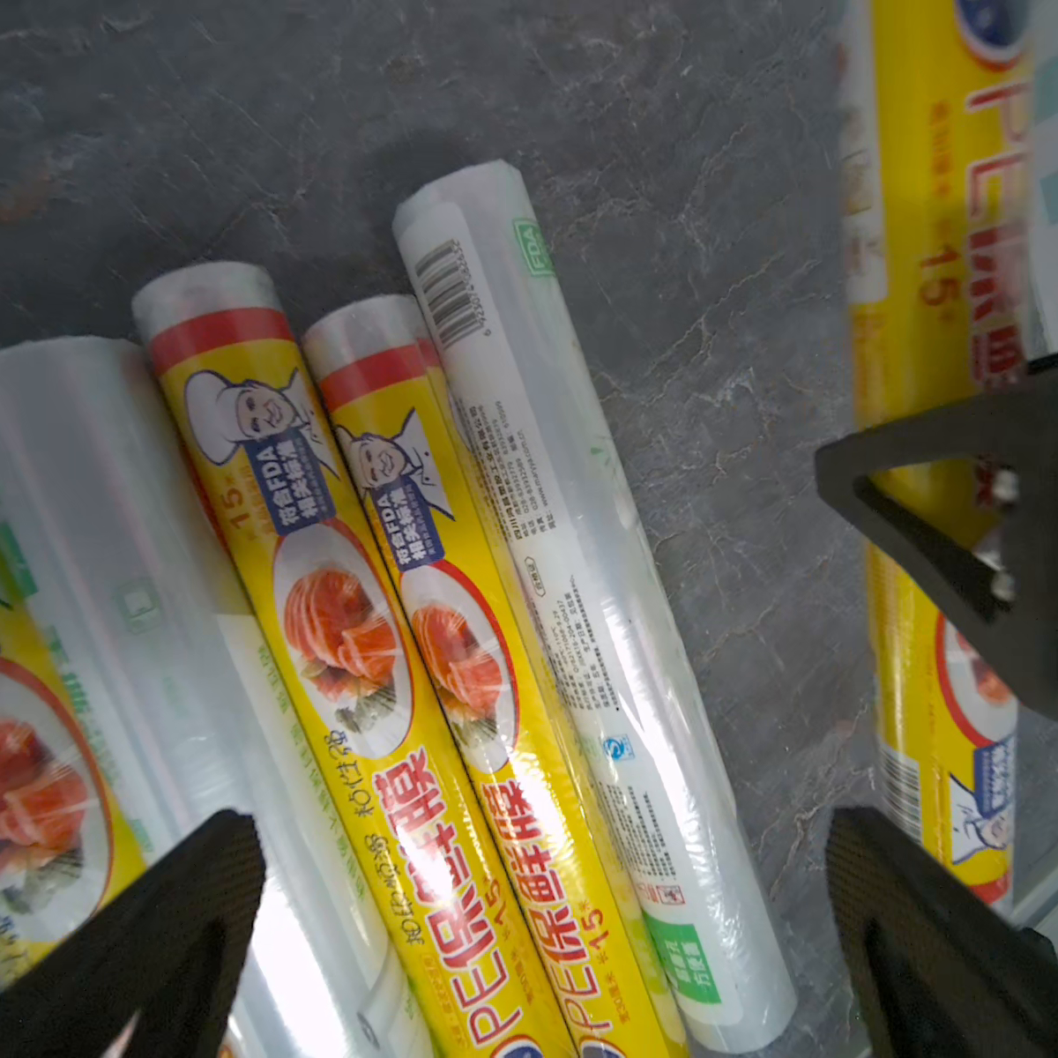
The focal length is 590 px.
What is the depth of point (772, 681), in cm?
27.1
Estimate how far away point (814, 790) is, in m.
0.277
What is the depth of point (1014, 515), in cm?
11.4
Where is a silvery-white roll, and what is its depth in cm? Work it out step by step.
Position in the image: (471, 244)
Edge pixels: (541, 632), (663, 590)
Size in the image = √((663 - 541)² + (632 - 590)²) = 129 px
Actual size ≈ 4.4 cm
Depth = focal length × actual size / size in the image = 590 × 4.4 / 129 = 20.1 cm
